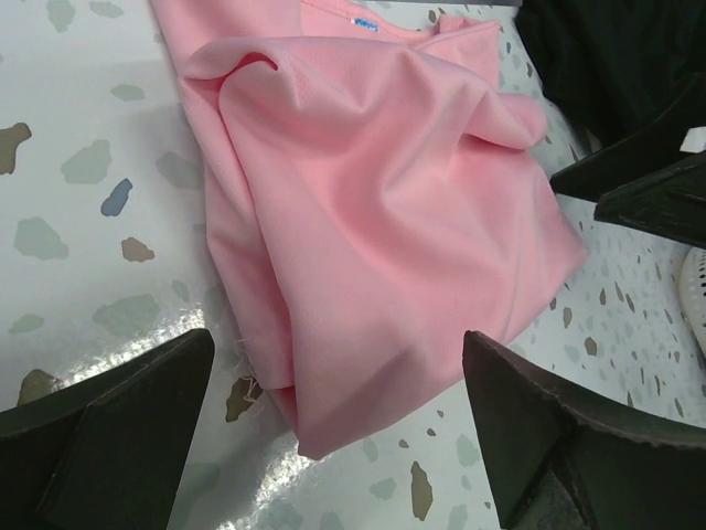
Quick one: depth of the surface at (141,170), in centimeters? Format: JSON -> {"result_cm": 15.9}
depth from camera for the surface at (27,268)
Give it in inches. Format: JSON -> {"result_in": 5.1}
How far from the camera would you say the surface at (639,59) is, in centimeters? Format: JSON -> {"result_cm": 44.0}
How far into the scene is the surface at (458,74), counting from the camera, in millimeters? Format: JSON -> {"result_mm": 186}
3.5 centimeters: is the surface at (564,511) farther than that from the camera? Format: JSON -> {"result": true}
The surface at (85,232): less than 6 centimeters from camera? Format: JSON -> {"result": false}
